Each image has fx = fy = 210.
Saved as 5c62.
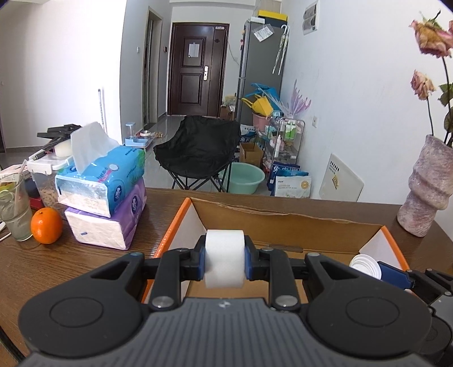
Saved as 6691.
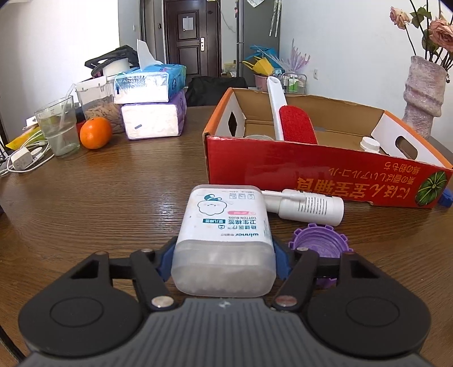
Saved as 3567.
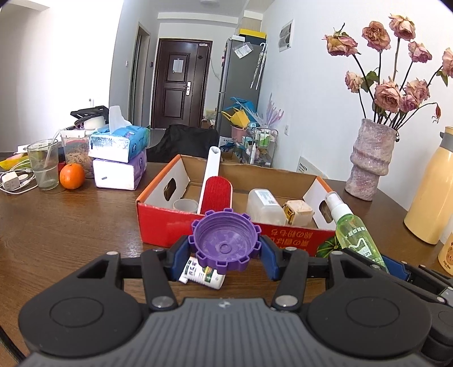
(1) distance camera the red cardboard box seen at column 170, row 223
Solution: 10.5in.
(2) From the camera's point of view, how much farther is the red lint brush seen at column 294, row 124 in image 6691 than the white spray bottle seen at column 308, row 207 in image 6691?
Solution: 3.5in.
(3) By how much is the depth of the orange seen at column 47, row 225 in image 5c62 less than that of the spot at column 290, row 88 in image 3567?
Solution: 60.4in.
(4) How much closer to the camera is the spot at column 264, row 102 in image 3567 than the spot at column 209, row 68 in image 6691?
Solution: 55.6in.
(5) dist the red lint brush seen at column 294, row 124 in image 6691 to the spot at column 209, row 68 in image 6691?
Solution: 174.2in.
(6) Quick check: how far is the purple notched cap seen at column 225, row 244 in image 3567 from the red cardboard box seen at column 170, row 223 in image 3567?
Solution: 5.5in.
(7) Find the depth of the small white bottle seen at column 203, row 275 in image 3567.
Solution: 9.0in.
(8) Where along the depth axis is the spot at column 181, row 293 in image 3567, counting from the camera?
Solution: 8.8in.
